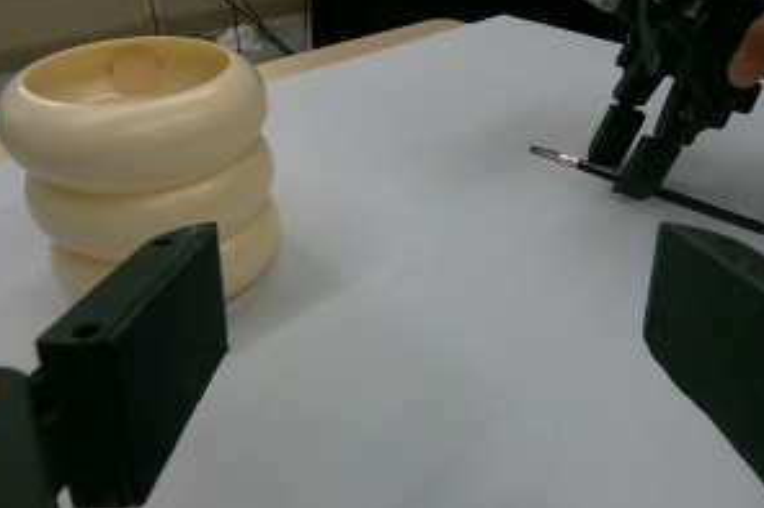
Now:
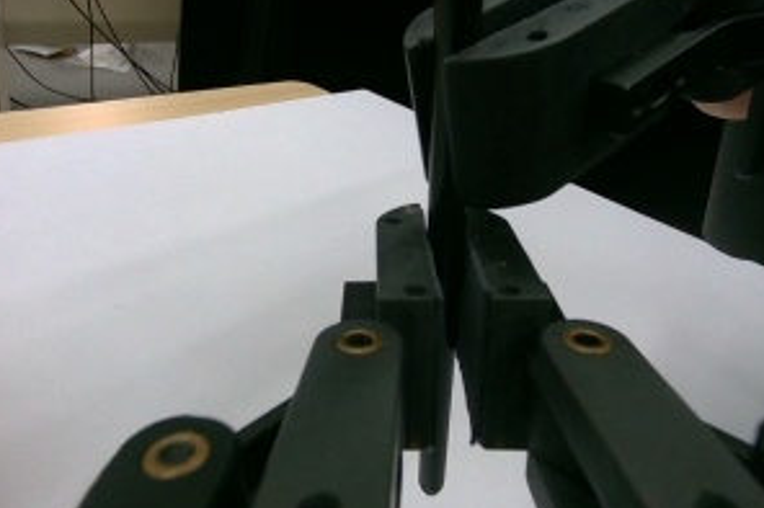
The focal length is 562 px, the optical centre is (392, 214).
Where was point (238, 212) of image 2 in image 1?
[429, 115]
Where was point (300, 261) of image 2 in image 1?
[486, 142]
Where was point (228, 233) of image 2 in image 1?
[426, 128]
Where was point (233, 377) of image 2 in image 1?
[462, 211]
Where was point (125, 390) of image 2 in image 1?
[393, 220]
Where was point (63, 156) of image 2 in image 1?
[290, 91]
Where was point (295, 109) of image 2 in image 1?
[448, 37]
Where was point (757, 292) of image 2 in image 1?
out of view
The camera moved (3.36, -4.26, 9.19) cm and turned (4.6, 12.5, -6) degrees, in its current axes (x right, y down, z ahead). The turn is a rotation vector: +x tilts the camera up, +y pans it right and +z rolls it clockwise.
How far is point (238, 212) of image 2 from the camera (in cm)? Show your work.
Same point in image 1: (429, 115)
Lens distortion: small
Without the rotation = (429, 115) rotated by (-4.6, -12.5, 6) degrees = (314, 158)
Parallax in x = 314 − 238 = 76 px
Pixels from centre = 314 − 392 = -78 px
Depth = (focal length × move right − pixels from centre × move ahead) ÷ parallax = (562 × 3.36 − (-78) × 9.19) ÷ 76 = (1888.32 − (-716.82)) ÷ 76 = 2605.14 ÷ 76 = 34.3 cm
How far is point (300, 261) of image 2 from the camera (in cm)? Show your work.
Same point in image 1: (486, 142)
Lens distortion: small
Without the rotation = (486, 142) rotated by (-4.6, -12.5, 6) degrees = (367, 192)
Parallax in y = 192 − 261 = -69 px
Pixels from centre = 192 − 214 = -22 px
Depth = (focal length × move down − pixels from centre × move ahead) ÷ parallax = (562 × (-4.26) − (-22) × 9.19) ÷ (-69) = (-2394.12 − (-202.18)) ÷ (-69) = -2191.94 ÷ (-69) = 31.8 cm
